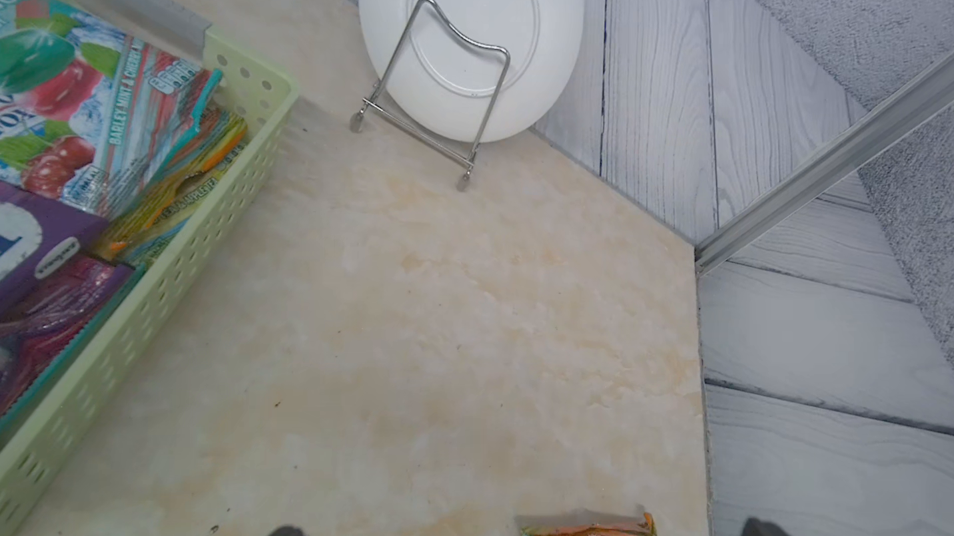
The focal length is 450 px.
### Which way is the basket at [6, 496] from the gripper, left or right? Tell me briefly.
Left, I think.

### How much farther forward along the tool axis is the basket than the fingertips? Tell me briefly.
5.5 cm forward.

